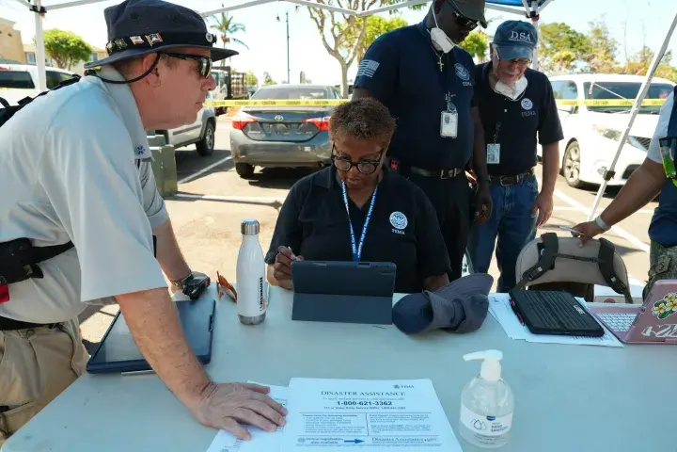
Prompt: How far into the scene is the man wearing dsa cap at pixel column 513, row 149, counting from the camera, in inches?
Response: ~110.5 in.

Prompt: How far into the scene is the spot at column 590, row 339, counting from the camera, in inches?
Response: ~67.9 in.

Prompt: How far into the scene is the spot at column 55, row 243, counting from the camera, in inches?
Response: ~59.0 in.

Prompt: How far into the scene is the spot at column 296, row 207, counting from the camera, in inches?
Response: ~81.8 in.

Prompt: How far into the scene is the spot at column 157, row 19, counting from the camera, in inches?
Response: ~57.6 in.

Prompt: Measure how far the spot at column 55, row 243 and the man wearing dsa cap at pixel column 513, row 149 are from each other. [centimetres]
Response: ~188.8 cm.

